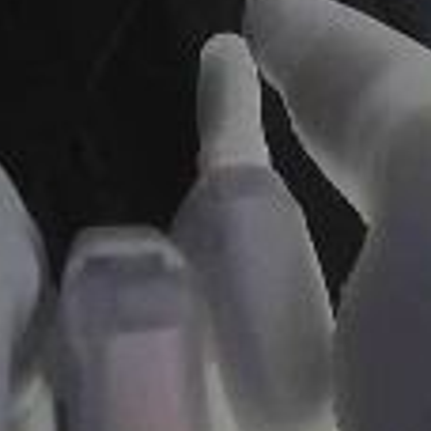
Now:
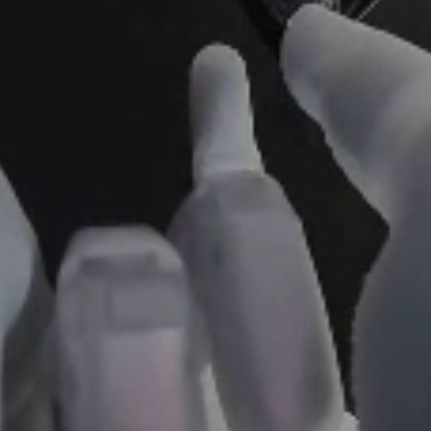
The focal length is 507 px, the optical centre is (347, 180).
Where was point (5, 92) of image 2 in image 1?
out of view
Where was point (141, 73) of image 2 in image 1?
out of view
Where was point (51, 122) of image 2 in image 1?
out of view
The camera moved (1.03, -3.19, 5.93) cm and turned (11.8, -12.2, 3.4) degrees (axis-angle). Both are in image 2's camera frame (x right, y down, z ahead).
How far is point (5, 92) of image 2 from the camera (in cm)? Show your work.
Match in image 1: out of view, so can't triangulate
Estimated depth: about 56.1 cm
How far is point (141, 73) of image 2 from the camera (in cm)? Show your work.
Match in image 1: out of view, so can't triangulate
Estimated depth: about 71.3 cm
